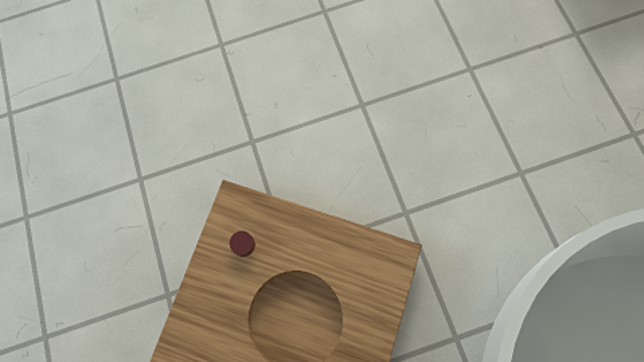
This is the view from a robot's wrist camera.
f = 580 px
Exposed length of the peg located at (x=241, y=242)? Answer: 0.6 centimeters
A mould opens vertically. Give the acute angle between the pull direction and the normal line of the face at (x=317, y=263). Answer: 0°
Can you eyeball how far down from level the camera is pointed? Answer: 75°
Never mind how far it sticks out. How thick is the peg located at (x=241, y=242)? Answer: 1.0 centimeters
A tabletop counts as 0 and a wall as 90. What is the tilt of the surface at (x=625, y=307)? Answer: 0°
